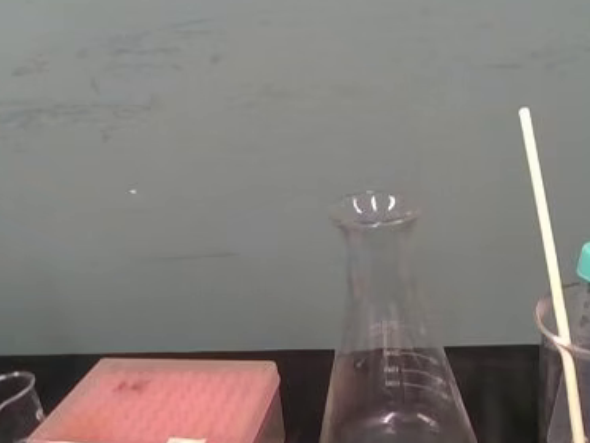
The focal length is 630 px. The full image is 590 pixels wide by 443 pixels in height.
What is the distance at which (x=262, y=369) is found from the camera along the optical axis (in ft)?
1.160

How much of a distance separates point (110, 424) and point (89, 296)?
52.0 centimetres

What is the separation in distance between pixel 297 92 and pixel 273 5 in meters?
0.088

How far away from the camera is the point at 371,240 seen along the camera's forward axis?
28.1 cm

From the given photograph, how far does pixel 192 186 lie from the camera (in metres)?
0.722

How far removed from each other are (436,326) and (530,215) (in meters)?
0.164

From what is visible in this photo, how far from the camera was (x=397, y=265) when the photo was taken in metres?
0.287

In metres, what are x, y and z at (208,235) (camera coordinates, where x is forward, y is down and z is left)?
(0.740, 0.018, 0.103)

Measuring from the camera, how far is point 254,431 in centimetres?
31.0

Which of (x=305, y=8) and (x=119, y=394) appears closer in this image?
(x=119, y=394)

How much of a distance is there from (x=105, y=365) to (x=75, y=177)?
42.8 centimetres

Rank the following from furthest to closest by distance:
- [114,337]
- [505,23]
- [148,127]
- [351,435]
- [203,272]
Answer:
1. [114,337]
2. [203,272]
3. [148,127]
4. [505,23]
5. [351,435]

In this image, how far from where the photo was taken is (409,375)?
30.4 cm

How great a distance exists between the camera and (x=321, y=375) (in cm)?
42.4

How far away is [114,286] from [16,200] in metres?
0.161

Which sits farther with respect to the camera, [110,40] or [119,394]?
[110,40]

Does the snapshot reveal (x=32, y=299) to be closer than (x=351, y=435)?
No

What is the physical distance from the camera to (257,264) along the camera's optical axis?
74.1cm

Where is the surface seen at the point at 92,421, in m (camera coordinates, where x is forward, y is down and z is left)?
(0.321, 0.106, 0.107)

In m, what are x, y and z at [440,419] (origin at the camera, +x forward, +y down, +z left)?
(0.309, 0.100, -0.073)

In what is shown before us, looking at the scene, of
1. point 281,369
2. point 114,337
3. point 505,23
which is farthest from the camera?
point 114,337

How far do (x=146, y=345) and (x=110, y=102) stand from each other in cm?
31.8

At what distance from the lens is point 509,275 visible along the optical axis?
0.685 metres
